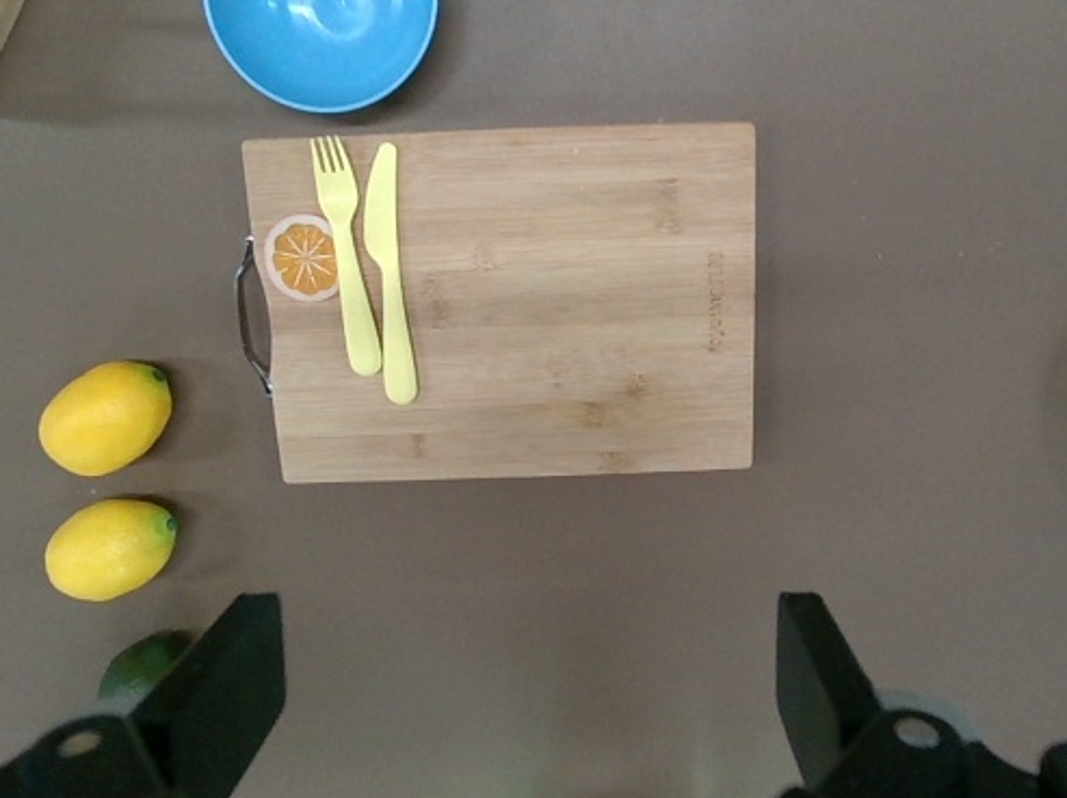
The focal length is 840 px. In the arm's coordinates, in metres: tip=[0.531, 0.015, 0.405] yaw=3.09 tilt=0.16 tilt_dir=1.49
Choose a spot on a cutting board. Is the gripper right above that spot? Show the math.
Cutting board: pixel (581, 258)
Going straight down, the gripper lands at: (570, 239)
Offset right in the image: about 0.007 m
Offset up in the image: about -0.013 m
Image right, in the arm's axes = (cos(yaw), sin(yaw)) = (cos(3.09), sin(3.09)) = (-0.999, 0.052)
Image up, in the arm's axes = (-sin(yaw), cos(yaw)) = (-0.052, -0.999)
Move = offset right * image right + offset up * image up = 0.007 * (-0.999, 0.052) + (-0.013) * (-0.052, -0.999) = (-0.006, 0.013) m
New position = tip + move = (0.531, 0.015) + (-0.006, 0.013) = (0.525, 0.028) m
Length of the move = sqrt((-0.006)^2 + 0.013^2) = 0.014 m
Lined up (within 0.02 m)? 0.014 < 0.02, so yes
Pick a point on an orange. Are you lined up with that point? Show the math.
Orange: pixel (301, 258)
Going straight down, the gripper lands at: (570, 239)
Offset right in the image: about -0.175 m
Offset up in the image: about -0.008 m
Image right, in the arm's axes = (cos(yaw), sin(yaw)) = (cos(3.09), sin(3.09)) = (-0.999, 0.052)
Image up, in the arm's axes = (-sin(yaw), cos(yaw)) = (-0.052, -0.999)
Move = offset right * image right + offset up * image up = -0.175 * (-0.999, 0.052) + (-0.008) * (-0.052, -0.999) = (0.175, -0.001) m
New position = tip + move = (0.531, 0.015) + (0.175, -0.001) = (0.706, 0.014) m
Length of the move = sqrt(0.175^2 + (-0.001)^2) = 0.175 m
Lined up (within 0.02 m)? 0.175 >= 0.02, so no
